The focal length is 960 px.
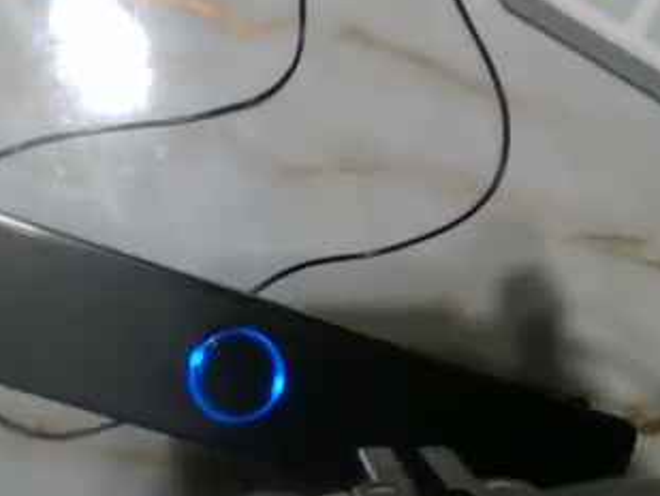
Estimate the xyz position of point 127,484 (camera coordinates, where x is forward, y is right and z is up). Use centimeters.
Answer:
(40.7, -8.7, -10.1)

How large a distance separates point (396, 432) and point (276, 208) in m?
0.107

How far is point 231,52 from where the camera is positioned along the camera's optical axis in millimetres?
403

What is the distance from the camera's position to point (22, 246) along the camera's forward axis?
0.337m

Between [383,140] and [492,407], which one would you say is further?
[383,140]

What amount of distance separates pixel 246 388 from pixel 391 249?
0.328ft

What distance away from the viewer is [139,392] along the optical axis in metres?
0.349

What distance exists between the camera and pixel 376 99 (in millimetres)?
415

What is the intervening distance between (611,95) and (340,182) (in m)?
0.125

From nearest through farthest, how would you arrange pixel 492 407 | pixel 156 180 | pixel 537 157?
pixel 492 407 → pixel 156 180 → pixel 537 157

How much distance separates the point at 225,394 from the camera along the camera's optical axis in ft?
1.161

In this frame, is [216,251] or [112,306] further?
[216,251]

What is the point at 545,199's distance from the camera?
1.416ft

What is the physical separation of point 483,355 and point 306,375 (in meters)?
0.103

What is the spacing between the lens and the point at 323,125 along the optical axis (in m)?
0.412

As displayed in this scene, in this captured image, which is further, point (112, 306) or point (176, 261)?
point (176, 261)

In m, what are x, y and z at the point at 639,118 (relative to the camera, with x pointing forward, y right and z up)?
(0.437, 0.134, 0.056)

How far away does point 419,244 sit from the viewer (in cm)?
42.3

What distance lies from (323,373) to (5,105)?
169mm

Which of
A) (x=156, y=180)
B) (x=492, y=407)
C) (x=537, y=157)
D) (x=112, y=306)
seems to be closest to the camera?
(x=112, y=306)

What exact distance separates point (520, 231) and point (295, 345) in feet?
0.414

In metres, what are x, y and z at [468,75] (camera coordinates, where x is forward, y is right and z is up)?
(0.422, 0.059, 0.073)

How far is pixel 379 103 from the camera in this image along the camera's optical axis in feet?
1.363
